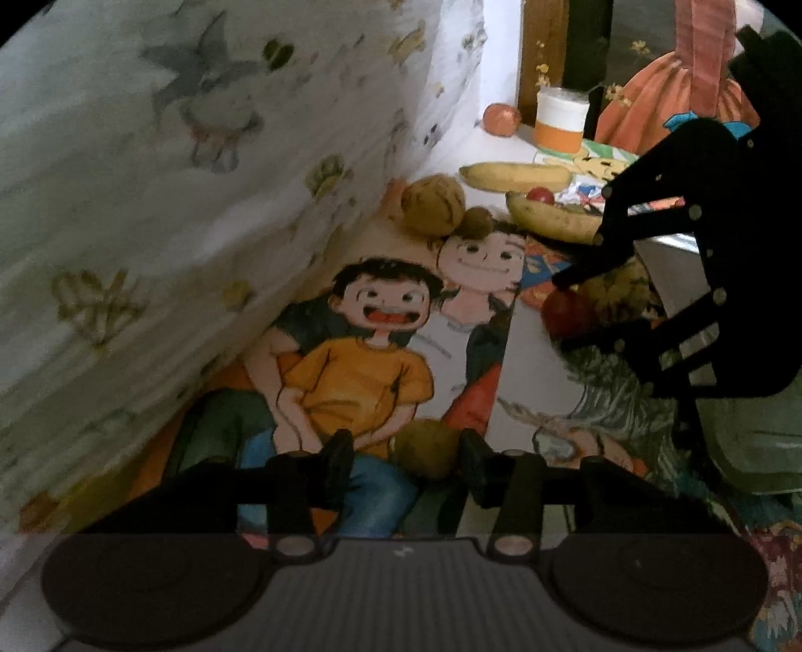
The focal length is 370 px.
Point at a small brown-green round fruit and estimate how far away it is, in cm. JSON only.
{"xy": [424, 447], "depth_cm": 15.2}
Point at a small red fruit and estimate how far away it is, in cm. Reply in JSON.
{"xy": [566, 313], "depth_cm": 21.3}
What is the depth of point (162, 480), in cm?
14.6
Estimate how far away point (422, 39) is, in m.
0.224
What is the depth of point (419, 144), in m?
0.320
